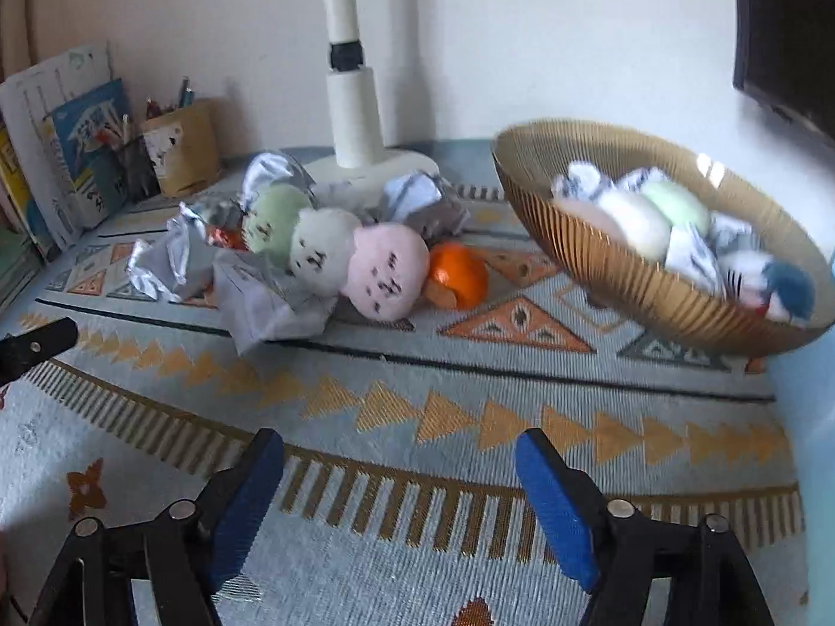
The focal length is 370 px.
which is deeper the ribbed brown basket or the plush toy @ column 321, row 246
I'd go with the ribbed brown basket.

Estimate the actual length of the orange fruit. Answer in m.
I'd put the orange fruit at 0.039 m.

